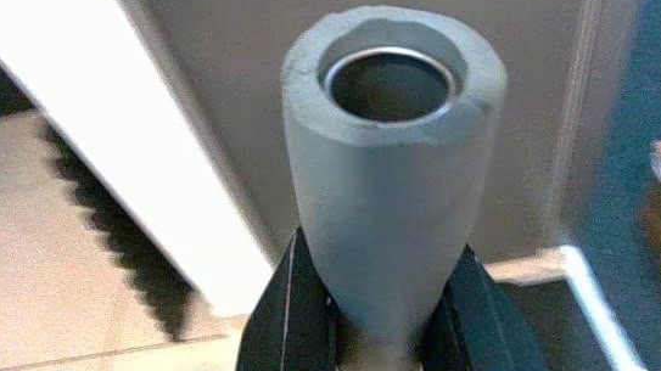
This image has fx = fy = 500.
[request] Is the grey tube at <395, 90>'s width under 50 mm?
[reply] yes
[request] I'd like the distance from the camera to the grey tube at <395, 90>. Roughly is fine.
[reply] 7 cm
